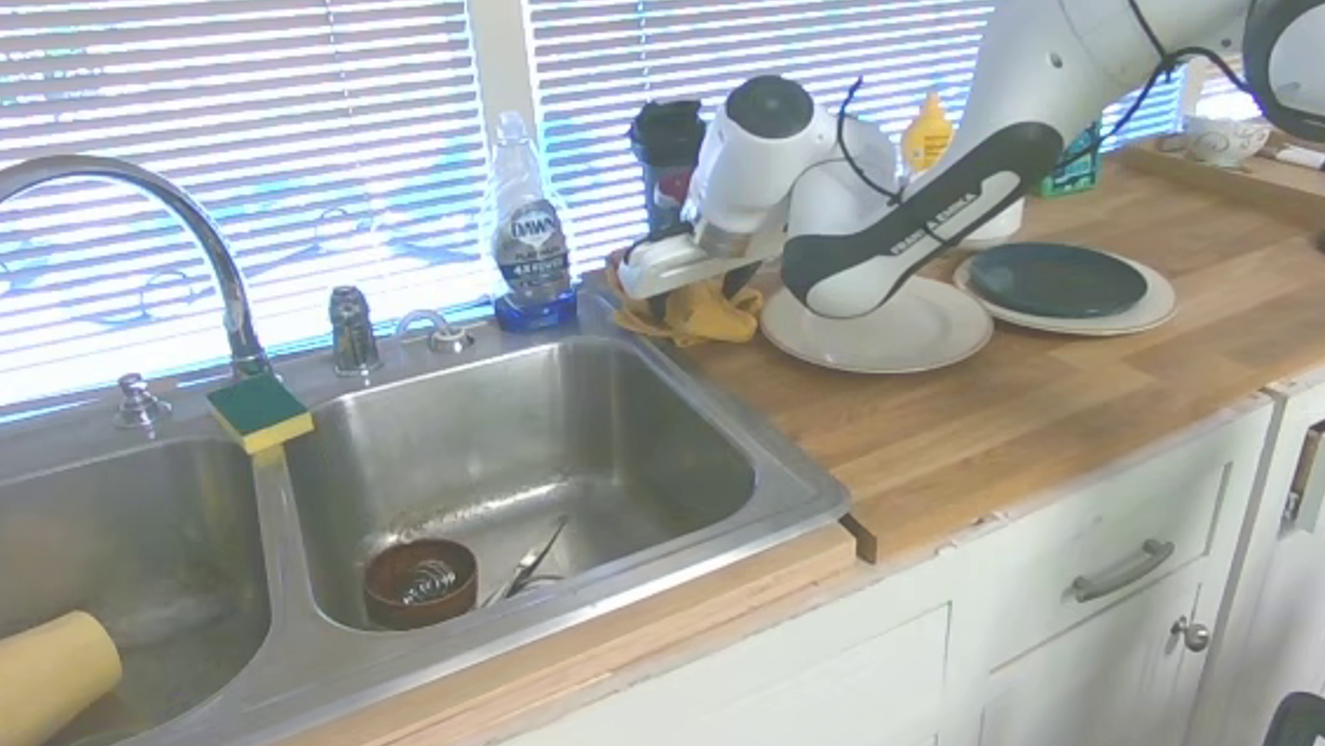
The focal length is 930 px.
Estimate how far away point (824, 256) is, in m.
0.747
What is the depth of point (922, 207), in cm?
69.6
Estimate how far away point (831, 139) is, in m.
0.772
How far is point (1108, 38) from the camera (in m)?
0.611
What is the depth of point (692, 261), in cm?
91.7
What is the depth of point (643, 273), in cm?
88.4
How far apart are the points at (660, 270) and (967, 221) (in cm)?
31.2
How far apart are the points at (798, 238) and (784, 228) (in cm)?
12.3
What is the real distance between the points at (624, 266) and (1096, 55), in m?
0.464
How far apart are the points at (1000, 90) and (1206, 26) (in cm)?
13.2
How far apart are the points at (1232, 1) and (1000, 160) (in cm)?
16.9
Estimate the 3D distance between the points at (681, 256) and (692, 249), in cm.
1.3
